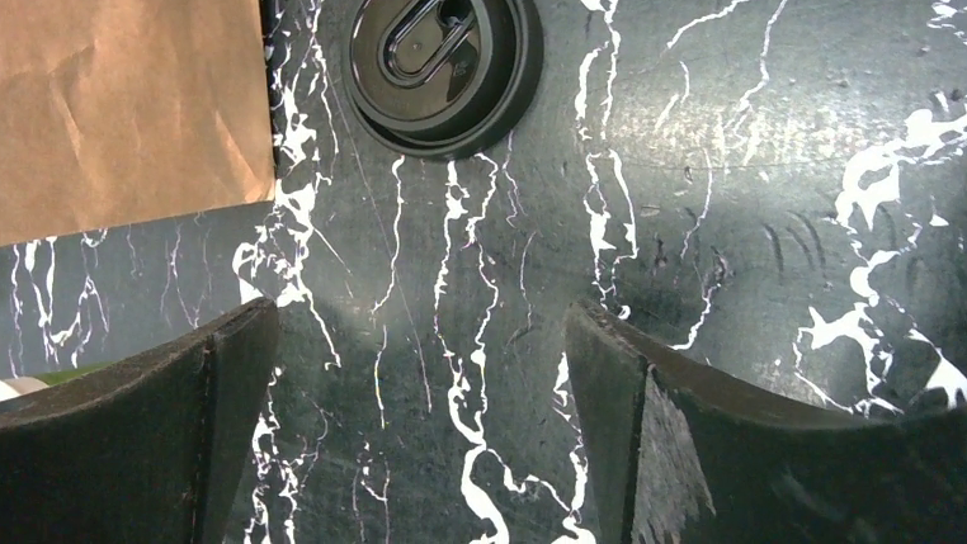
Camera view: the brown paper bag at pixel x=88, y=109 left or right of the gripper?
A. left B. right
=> A
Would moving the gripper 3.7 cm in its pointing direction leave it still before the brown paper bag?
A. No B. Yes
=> B
